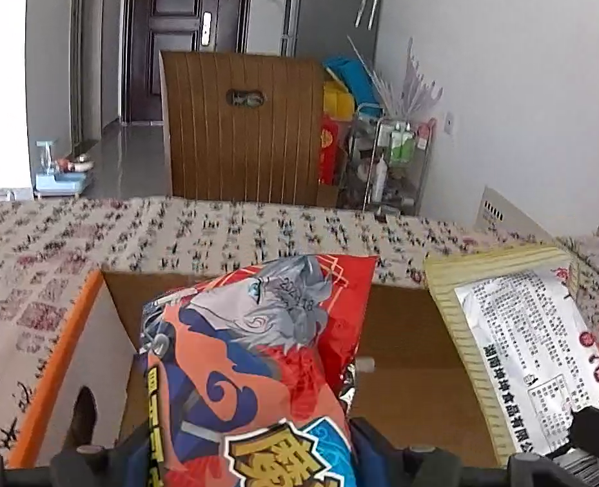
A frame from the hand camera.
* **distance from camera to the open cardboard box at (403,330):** 32.7cm.
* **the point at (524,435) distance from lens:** 17.9cm.
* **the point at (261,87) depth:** 109.2cm.
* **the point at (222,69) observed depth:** 105.0cm.
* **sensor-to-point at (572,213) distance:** 109.4cm.
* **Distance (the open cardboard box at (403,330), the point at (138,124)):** 433.5cm.
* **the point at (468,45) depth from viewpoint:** 166.3cm.
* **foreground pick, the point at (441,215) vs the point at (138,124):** The point at (441,215).
